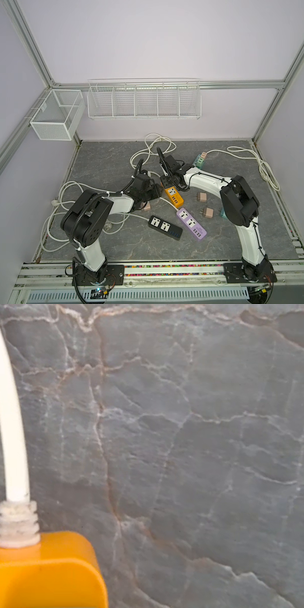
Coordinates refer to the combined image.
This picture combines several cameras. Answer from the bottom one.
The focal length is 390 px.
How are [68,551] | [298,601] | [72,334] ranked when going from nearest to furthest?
[68,551] → [72,334] → [298,601]

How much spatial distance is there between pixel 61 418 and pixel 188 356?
4.9 cm

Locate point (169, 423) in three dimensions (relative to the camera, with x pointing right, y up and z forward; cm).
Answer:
(0.5, 1.1, 14.1)

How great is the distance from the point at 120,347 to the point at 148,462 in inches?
1.52

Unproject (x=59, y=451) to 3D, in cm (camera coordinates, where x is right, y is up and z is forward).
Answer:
(-3.2, 0.2, 13.1)

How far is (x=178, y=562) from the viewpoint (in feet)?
0.47

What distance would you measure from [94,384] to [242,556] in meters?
0.07

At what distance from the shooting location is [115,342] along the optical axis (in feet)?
0.45

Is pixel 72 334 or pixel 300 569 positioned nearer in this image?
pixel 72 334

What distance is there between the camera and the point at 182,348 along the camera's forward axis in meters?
0.14

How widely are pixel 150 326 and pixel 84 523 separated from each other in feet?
0.23

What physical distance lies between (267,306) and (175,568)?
0.09 m

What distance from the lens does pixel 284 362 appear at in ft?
0.50

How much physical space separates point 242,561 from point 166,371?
6.6 centimetres

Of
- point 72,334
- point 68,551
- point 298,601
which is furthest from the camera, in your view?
point 298,601

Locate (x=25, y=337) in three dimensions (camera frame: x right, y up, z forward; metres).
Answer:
(-0.044, 0.039, 0.128)

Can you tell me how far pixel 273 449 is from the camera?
5.94 inches

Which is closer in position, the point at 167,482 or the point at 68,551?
the point at 68,551

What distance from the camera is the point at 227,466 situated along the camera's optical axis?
0.15m

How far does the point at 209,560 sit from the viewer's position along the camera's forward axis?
145 millimetres

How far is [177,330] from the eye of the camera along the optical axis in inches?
5.57

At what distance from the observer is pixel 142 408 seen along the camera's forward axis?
139 mm
